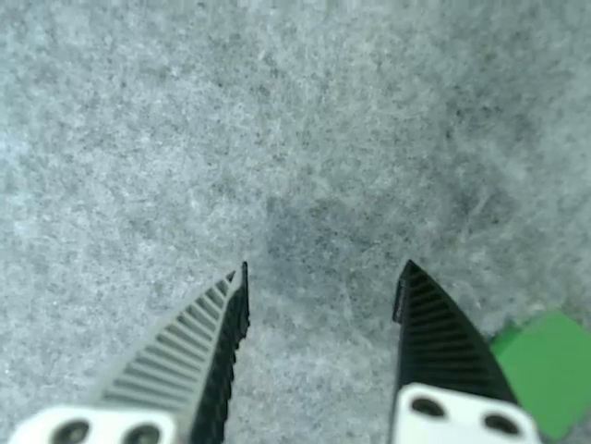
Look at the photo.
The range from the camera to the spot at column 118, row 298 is 13.6cm.
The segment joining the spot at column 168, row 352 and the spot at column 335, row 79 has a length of 8.6cm.
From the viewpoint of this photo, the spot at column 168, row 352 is 8.9cm away.
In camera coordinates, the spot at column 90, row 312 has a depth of 13.7cm.
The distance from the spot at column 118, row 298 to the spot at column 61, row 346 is 2.6cm.
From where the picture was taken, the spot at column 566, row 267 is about 13.6cm away.
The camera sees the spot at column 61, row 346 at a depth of 13.9cm.
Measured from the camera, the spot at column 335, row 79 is 12.2cm away.
